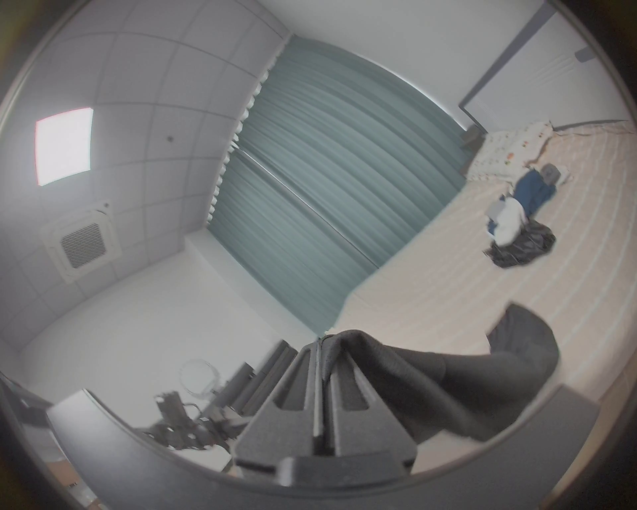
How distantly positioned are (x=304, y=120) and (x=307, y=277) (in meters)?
1.999

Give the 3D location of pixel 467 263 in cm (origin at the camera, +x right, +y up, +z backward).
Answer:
(63.9, -3.4, -59.2)

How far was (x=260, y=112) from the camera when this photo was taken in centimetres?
174.0

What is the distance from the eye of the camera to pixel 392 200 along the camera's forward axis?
5.388 ft

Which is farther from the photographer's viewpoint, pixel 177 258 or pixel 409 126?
pixel 177 258

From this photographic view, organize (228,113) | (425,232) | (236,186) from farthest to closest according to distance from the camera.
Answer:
(236,186) > (228,113) > (425,232)

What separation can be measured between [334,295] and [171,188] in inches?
105.29

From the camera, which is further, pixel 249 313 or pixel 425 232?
pixel 249 313

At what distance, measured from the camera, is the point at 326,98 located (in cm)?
144.1

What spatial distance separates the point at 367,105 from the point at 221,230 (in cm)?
285.2

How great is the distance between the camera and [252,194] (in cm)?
224.6

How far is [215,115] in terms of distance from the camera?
4.972ft

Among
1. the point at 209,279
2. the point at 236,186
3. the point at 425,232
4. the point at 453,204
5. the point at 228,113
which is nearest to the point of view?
the point at 453,204

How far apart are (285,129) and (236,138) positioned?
836mm

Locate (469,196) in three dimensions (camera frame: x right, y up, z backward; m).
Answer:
(1.034, 0.401, -0.898)

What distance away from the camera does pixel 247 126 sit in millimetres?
1872

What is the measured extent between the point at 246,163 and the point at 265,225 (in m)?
0.912

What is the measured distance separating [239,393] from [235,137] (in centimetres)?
331.7

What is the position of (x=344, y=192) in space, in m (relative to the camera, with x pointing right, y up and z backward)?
(0.287, 0.684, -1.800)

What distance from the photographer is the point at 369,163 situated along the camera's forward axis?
5.198 feet

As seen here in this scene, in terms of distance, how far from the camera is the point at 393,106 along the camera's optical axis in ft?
4.158

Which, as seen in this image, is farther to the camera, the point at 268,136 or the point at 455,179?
the point at 268,136

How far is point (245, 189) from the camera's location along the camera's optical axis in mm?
2272
